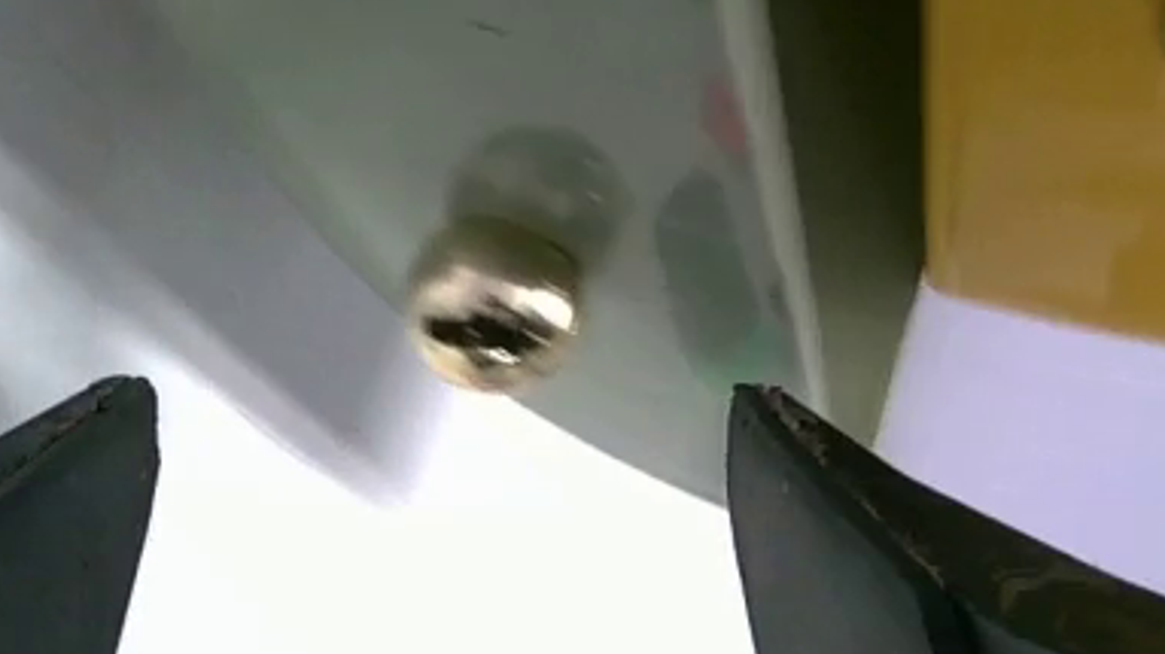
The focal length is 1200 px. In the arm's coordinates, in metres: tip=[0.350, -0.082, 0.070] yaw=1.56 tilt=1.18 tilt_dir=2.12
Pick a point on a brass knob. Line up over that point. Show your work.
Brass knob: pixel (497, 305)
Spot straight below the gripper: (92, 325)
Offset right in the image: about 0.004 m
Offset up in the image: about 0.014 m
Image right, in the arm's axes = (cos(yaw), sin(yaw)) = (cos(1.56), sin(1.56)) = (0.011, 1.000)
Image up, in the arm's axes = (-sin(yaw), cos(yaw)) = (-1.000, 0.011)
Move = offset right * image right + offset up * image up = 0.004 * (0.011, 1.000) + 0.014 * (-1.000, 0.011) = (-0.014, 0.004) m
Goal = tip + move = (0.350, -0.082) + (-0.014, 0.004) = (0.336, -0.078) m
Distance to move = sqrt((-0.014)^2 + 0.004^2) = 0.015 m
Already lined up (within 0.02 m)? 0.015 < 0.02, so yes
